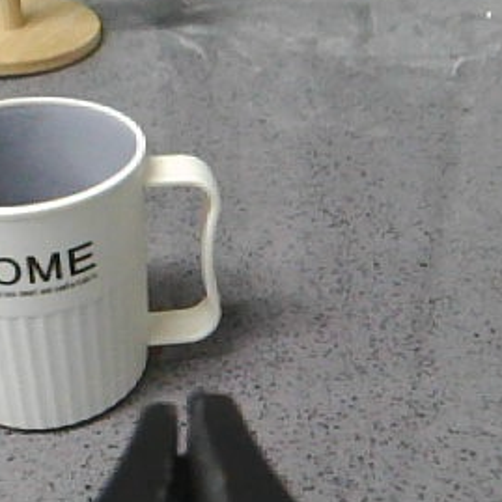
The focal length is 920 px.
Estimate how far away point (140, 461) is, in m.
0.095
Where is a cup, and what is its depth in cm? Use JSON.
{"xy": [27, 260], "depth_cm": 28.8}
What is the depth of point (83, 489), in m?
0.311
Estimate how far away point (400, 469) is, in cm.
31.3
